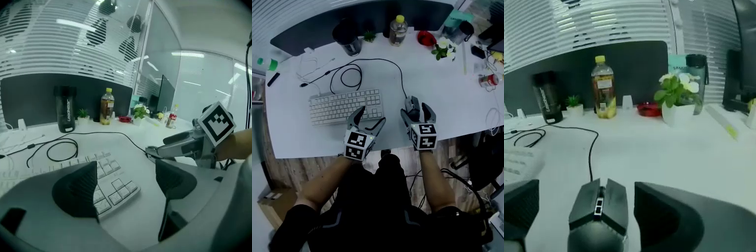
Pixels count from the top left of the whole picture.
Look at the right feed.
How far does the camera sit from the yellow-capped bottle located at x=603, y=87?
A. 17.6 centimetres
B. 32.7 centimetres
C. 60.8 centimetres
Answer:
B
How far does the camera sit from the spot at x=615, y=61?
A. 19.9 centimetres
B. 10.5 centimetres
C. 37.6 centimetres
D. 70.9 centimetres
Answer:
C
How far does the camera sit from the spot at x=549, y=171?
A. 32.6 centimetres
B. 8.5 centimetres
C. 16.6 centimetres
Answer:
C
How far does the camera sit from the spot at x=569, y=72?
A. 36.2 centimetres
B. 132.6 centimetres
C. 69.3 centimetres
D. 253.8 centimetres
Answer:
A
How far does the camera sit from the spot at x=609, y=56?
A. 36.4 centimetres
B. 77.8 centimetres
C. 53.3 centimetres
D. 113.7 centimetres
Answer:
A
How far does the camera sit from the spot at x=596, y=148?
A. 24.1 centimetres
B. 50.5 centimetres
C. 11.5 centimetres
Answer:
A
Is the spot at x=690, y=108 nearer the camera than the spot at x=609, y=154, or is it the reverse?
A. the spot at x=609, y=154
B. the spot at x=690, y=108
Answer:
A
